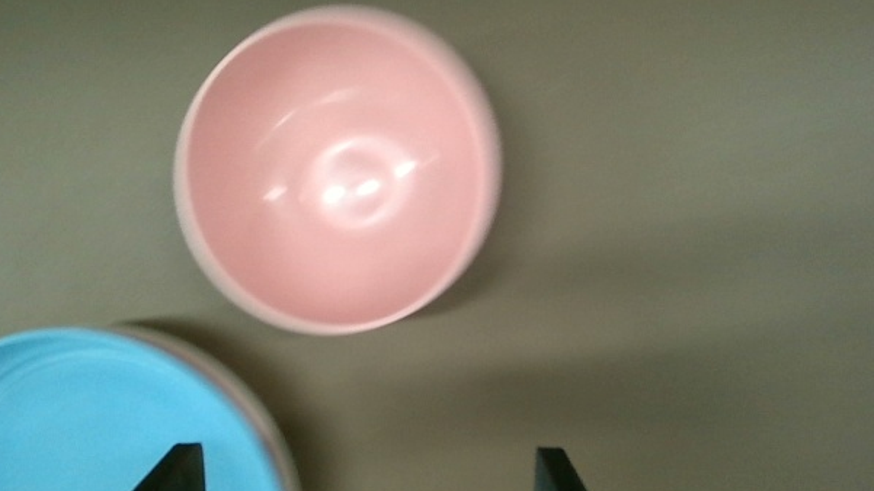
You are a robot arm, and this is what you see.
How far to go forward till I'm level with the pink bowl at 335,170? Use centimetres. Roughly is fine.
approximately 13 centimetres
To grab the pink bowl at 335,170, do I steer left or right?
left
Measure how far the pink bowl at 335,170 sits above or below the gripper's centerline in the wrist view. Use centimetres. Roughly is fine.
9 centimetres up
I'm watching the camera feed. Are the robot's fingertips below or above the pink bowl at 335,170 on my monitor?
below
